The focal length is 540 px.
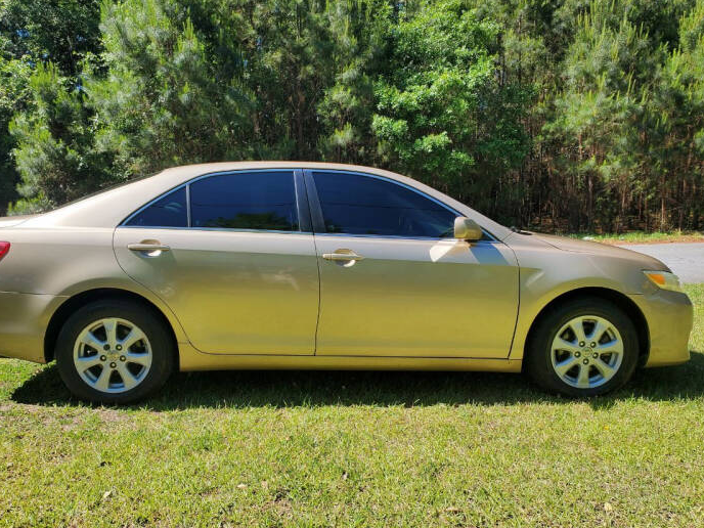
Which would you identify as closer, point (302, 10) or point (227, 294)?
point (227, 294)

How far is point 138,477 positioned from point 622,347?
10.8 feet

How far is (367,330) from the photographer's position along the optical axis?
3665 millimetres

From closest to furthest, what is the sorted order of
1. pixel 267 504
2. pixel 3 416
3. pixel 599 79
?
pixel 267 504, pixel 3 416, pixel 599 79

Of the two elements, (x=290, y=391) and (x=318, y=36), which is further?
(x=318, y=36)

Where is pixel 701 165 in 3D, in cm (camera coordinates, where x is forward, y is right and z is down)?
(1772, 1120, -316)

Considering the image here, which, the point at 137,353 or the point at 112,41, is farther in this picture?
the point at 112,41

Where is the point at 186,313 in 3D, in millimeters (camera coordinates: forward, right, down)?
(3552, -1110, 334)

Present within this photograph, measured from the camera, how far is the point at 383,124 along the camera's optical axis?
45.7 feet

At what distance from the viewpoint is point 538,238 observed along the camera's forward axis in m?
4.10

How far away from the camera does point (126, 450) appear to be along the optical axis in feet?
9.76

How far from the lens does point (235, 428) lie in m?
3.30

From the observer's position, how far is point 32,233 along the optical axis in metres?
3.52

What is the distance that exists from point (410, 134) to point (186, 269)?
12.0m

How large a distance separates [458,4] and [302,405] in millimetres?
15746

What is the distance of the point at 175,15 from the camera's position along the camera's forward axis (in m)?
12.9

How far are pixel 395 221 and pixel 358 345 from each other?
3.00 feet

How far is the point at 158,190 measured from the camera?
12.2ft

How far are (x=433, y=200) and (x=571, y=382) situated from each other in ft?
5.39

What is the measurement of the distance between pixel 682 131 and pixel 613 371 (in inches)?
648

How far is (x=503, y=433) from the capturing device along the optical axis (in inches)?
131

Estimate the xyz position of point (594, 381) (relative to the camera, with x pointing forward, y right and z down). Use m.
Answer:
(3.92, 1.75, 0.85)

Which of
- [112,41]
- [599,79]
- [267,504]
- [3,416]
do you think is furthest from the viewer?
[599,79]
